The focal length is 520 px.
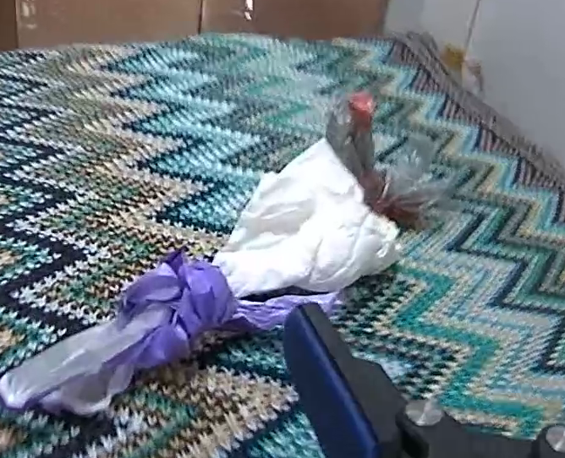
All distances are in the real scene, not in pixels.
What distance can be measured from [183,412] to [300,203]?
99 millimetres

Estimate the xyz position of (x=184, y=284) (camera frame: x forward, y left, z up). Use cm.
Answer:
(17.7, 3.3, -1.9)

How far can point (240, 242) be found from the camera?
217 mm

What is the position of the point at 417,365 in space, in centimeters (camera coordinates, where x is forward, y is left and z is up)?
(21.2, -6.0, -5.8)

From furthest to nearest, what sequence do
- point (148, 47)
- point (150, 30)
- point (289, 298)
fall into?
point (150, 30) > point (148, 47) > point (289, 298)

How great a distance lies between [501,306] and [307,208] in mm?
120

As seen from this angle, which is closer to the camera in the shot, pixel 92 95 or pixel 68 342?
pixel 68 342

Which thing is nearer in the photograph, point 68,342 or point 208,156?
point 68,342

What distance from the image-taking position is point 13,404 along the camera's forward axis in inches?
5.36

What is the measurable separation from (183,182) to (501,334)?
0.184m

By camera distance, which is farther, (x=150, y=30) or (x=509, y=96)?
(x=150, y=30)

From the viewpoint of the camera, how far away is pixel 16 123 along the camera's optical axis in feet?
0.916

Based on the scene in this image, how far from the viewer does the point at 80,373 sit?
151 millimetres

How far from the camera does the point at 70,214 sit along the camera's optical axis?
0.234m

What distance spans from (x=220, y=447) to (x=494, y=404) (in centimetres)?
11.9

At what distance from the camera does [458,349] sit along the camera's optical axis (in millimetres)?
224

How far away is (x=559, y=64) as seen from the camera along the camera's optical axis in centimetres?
79.3

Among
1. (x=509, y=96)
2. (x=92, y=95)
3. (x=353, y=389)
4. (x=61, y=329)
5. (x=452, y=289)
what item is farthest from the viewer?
(x=509, y=96)

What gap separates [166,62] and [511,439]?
1.182ft

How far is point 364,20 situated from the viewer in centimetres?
120.3

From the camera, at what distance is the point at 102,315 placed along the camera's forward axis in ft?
0.640

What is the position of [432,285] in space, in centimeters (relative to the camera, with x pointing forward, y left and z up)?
(25.4, -7.7, -2.9)

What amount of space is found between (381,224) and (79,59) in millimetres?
256
